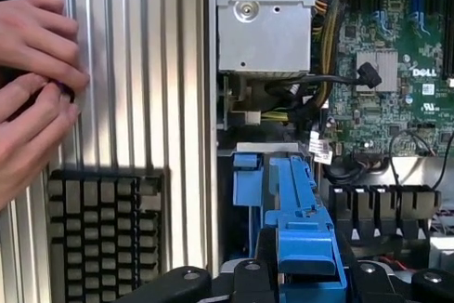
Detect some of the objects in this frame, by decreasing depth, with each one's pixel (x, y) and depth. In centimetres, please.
- black plastic connector: [369, 75], 33.9 cm
- blue plastic bracket: [248, 167], 26.9 cm

